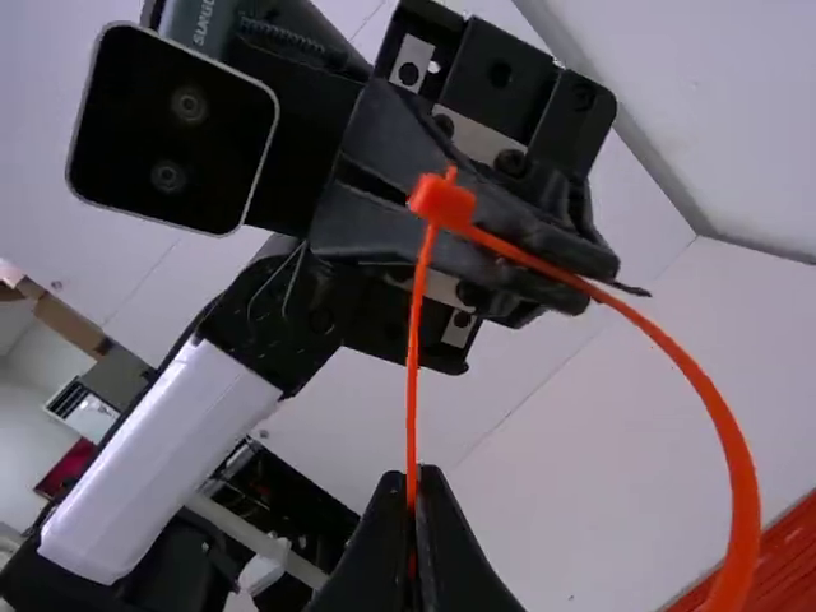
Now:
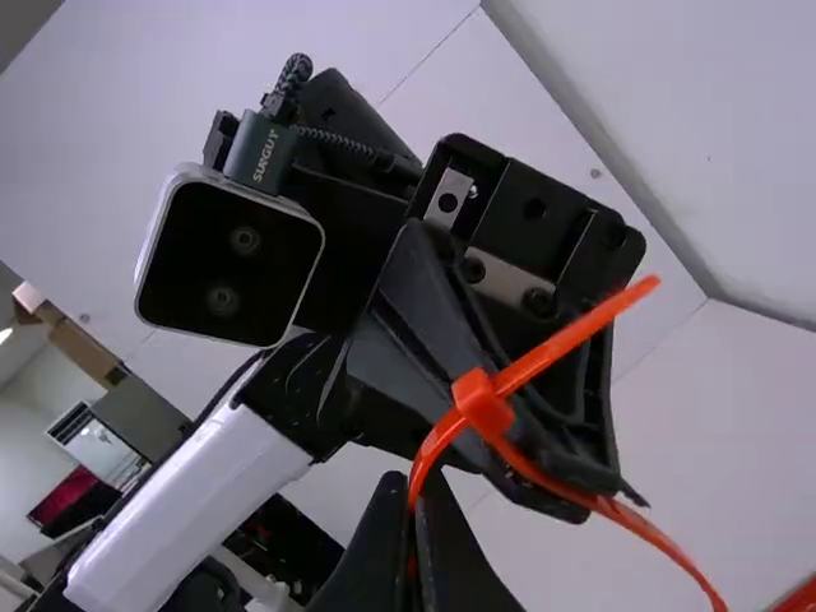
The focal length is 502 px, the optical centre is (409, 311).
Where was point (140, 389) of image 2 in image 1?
[129, 359]
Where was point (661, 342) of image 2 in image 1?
[650, 282]
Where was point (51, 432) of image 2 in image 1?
[50, 408]
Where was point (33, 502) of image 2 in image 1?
[38, 476]
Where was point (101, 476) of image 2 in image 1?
hidden
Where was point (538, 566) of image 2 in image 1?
[531, 509]
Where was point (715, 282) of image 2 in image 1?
[705, 218]
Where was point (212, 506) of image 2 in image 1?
[175, 462]
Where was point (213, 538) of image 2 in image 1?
[180, 495]
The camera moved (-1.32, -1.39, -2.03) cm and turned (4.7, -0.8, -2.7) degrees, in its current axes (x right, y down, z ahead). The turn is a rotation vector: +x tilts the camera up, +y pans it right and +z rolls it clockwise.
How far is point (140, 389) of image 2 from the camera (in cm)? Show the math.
Match in image 1: (129, 359)
Lens distortion: small
Without the rotation = (129, 359) rotated by (-4.7, 0.8, 2.7) degrees = (132, 387)
Shift in x = 132 − 140 = -8 px, too small to triangulate
Depth by eye ≈ 165.7 cm
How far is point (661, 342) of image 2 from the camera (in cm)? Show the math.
Match in image 1: (650, 282)
Lens distortion: small
Without the rotation = (650, 282) rotated by (-4.7, 0.8, 2.7) degrees = (659, 335)
Shift in y = 335 − 342 = -7 px, too small to triangulate
Depth by eye ≈ 86.4 cm
